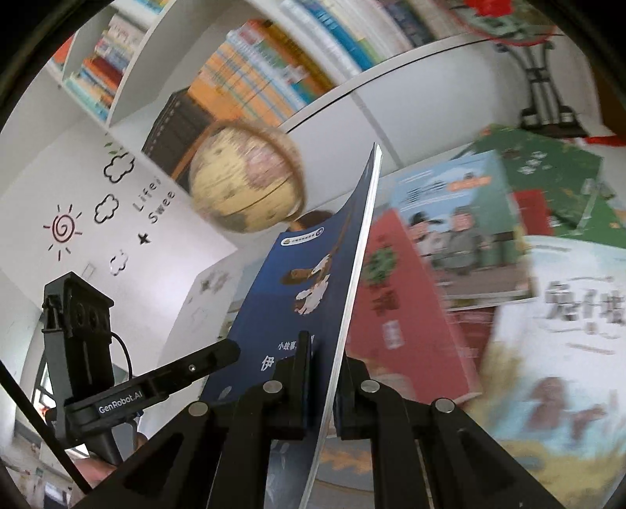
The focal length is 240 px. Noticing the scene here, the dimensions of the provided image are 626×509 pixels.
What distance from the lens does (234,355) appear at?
176 millimetres

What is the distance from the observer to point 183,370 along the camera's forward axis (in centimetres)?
14.4

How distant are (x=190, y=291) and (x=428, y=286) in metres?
0.838

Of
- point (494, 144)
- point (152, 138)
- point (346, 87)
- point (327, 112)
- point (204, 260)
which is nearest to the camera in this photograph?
point (494, 144)

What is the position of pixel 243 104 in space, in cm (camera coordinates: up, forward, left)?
(35.8, 38.8, 15.0)

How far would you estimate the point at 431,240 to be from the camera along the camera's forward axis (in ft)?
0.743

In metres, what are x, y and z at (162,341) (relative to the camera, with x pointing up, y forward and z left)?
(-0.436, 1.371, 1.054)

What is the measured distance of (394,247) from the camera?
0.247 metres

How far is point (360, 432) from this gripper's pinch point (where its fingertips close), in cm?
6.7

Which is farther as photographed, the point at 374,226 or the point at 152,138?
the point at 152,138

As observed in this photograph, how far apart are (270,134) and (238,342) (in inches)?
10.54

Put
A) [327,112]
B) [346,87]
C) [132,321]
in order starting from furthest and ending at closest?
[132,321] > [327,112] > [346,87]

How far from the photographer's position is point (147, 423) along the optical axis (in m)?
0.468

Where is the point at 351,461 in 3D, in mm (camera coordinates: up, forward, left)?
(-169, 173, -33)

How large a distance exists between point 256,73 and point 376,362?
515 mm

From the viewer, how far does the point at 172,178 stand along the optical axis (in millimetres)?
530

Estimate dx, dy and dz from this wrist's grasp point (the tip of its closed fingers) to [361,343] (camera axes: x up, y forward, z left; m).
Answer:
(-0.027, 0.095, -0.042)

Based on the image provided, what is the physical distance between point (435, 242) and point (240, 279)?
44.8cm

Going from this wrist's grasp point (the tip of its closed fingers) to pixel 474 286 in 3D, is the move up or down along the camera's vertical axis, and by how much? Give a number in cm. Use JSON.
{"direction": "up", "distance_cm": 3.0}

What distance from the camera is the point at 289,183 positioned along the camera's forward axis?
0.322m

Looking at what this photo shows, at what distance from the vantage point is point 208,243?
1.834 meters

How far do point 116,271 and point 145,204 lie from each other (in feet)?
1.848

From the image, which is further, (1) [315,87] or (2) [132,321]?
(2) [132,321]

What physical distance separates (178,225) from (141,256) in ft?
1.356

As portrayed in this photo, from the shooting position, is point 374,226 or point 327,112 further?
point 327,112

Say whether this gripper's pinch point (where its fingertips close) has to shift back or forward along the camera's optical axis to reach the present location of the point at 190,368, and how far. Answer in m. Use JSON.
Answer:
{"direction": "forward", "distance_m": 0.022}

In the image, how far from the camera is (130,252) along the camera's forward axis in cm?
129.4
